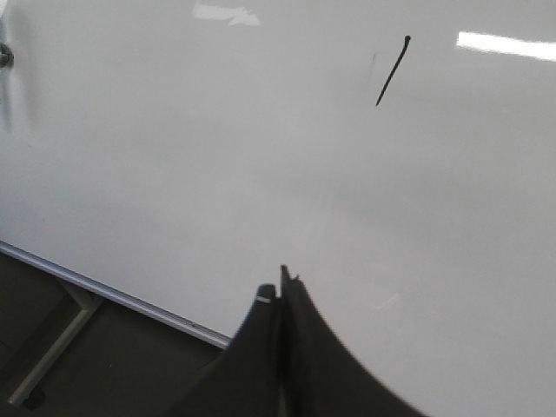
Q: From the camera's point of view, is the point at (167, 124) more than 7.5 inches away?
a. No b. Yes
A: b
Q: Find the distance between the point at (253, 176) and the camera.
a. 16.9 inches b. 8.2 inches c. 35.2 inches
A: a
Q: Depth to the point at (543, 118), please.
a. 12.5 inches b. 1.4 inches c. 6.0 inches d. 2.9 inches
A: a
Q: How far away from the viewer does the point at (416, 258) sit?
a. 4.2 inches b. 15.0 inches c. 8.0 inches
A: b
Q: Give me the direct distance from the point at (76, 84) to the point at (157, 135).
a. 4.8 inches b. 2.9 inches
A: a
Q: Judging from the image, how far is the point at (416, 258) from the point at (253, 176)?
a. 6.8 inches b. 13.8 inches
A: a
